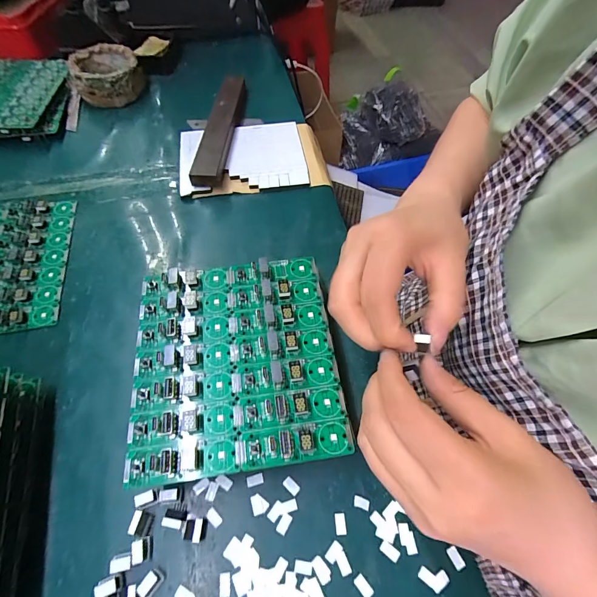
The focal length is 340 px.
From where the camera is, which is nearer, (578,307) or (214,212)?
(578,307)

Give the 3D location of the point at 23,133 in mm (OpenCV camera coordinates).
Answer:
(-321, -193, 401)

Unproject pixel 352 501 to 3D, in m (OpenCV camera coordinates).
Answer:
(0.036, 0.137, 0.231)

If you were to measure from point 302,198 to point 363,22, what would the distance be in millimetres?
2374

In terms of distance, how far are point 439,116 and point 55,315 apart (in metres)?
1.904

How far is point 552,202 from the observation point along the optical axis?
0.576ft

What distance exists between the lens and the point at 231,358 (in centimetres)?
23.9

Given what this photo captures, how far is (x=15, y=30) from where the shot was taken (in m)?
0.463

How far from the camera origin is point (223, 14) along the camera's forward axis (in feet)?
1.704

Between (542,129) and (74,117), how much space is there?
50.7 centimetres

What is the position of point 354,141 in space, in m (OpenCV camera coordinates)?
(0.182, -0.509, 1.113)

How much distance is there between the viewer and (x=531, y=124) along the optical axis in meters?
0.193

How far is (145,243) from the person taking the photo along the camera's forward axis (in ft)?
1.126

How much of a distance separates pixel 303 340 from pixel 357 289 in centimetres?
7.3

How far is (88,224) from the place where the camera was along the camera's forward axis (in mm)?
352

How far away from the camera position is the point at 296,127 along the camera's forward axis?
0.425 metres

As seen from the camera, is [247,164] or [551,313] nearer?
[551,313]

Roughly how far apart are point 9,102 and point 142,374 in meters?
0.412

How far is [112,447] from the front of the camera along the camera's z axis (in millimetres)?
248

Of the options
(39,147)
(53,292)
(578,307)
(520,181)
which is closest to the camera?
(578,307)

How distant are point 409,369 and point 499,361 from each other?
0.046 meters

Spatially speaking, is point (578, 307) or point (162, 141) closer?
point (578, 307)

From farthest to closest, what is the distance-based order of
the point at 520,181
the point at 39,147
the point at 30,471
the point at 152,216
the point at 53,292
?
the point at 39,147, the point at 152,216, the point at 53,292, the point at 30,471, the point at 520,181
